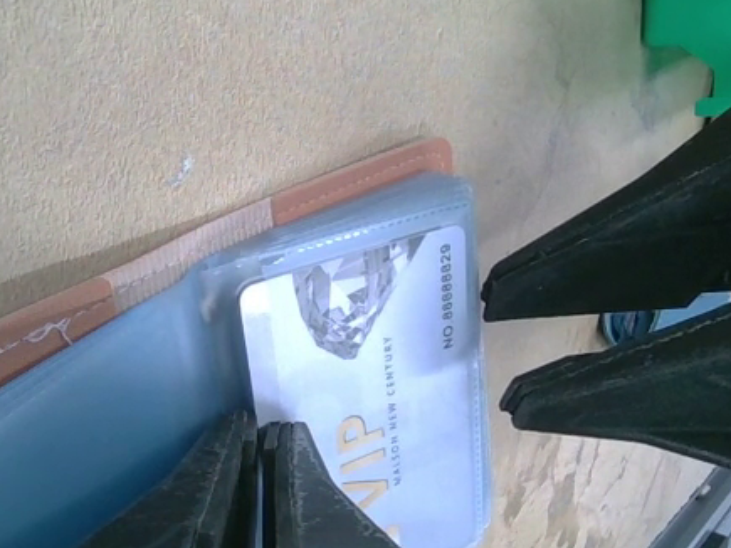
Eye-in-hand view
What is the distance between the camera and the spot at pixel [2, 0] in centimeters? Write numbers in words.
ten centimetres

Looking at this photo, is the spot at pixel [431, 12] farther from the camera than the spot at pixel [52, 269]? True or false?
true

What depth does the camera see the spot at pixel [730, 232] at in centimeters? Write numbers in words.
seventeen centimetres

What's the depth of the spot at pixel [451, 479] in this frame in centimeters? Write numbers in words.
eighteen centimetres

